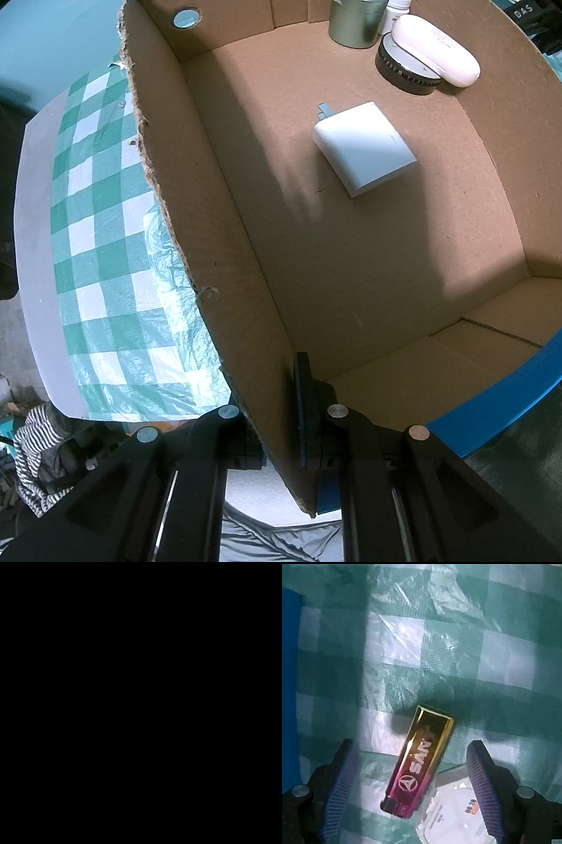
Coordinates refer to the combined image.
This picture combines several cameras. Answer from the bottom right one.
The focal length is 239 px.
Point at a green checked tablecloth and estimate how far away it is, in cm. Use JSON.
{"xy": [536, 674], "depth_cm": 12.9}
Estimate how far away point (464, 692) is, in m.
0.137
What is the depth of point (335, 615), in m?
0.143
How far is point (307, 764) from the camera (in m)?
0.161
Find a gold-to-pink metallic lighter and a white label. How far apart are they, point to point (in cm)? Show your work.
Gold-to-pink metallic lighter: at (419, 763), depth: about 13.7 cm
White label: at (455, 822), depth: about 12.8 cm
Difference in the image plane: about 4.4 cm
Depth difference = 13.7 - 12.8 = 0.9 cm
Straight-line distance = sqrt(difference in the image plane^2 + depth difference^2) = sqrt(4.4^2 + 0.9^2) = 4.5 cm
